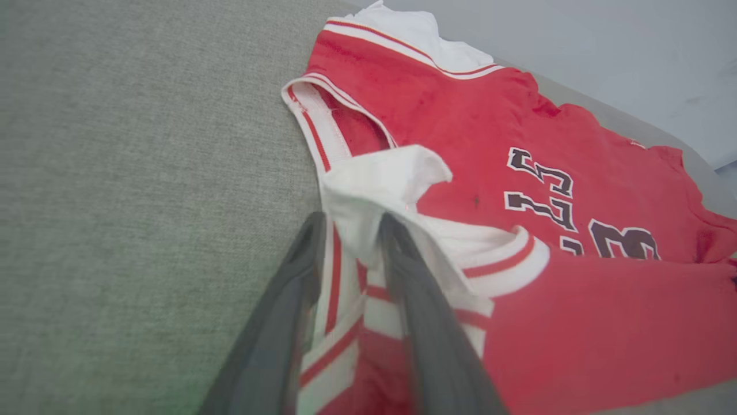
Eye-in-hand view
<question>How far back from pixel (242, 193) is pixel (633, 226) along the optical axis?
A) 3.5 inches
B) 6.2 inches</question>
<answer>A) 3.5 inches</answer>
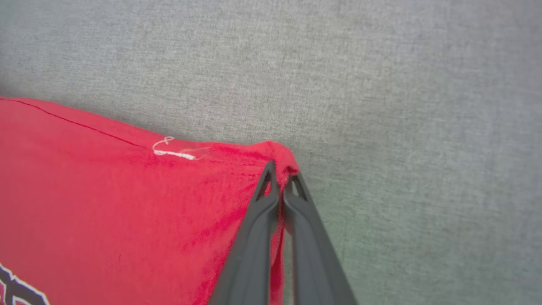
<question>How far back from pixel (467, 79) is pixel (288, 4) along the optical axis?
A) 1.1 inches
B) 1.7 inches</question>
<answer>A) 1.1 inches</answer>
